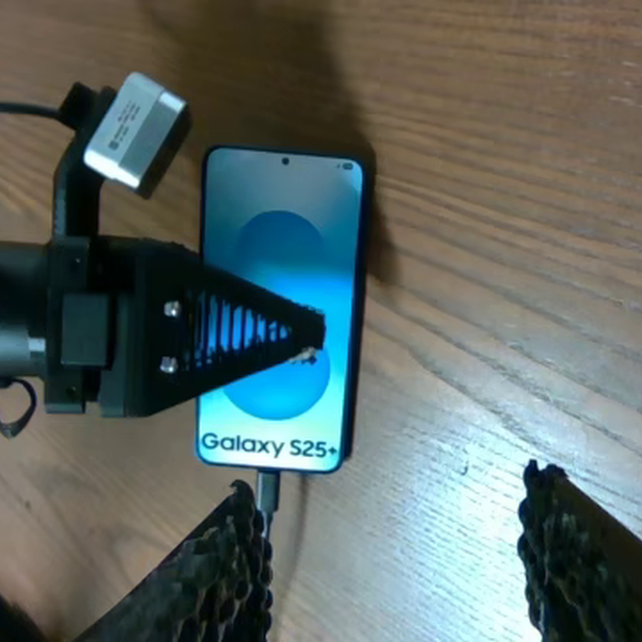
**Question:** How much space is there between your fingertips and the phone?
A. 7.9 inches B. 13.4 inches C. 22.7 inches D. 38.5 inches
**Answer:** A

